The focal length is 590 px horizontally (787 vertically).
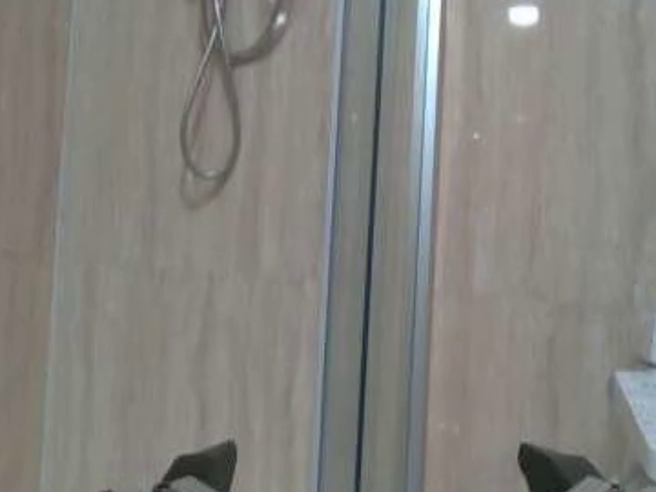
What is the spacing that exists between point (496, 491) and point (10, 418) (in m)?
1.02

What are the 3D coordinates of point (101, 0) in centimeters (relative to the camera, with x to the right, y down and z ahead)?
(-53.1, -43.3, 142.5)

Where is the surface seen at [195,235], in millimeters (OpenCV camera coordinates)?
(-287, -17, 1318)

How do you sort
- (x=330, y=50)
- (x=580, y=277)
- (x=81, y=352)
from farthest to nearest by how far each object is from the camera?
(x=81, y=352) > (x=330, y=50) > (x=580, y=277)

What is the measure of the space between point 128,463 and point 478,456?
0.76m

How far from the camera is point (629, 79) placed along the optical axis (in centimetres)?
109.5

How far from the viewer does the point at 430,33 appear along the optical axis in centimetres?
117.3

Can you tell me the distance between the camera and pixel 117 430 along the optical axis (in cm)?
133.6

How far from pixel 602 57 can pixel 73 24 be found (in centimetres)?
117.9

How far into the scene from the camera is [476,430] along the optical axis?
1128 mm

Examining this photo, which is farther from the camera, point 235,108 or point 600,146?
point 235,108

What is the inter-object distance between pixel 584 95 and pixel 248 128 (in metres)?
0.69

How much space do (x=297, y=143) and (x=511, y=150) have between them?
1.437 ft

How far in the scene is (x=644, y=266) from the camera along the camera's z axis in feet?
3.50

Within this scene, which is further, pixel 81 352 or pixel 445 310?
pixel 81 352

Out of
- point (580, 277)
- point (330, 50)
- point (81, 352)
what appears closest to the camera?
point (580, 277)

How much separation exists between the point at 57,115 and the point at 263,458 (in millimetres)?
764

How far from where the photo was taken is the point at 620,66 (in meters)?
1.10

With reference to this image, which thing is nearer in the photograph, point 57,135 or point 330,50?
point 330,50

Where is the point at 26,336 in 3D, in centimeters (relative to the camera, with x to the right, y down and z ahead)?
(-66.5, 15.0, 133.0)

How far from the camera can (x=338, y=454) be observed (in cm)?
77.9

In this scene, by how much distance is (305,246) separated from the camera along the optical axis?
1248 millimetres

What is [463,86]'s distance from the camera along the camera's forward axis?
118.0 cm
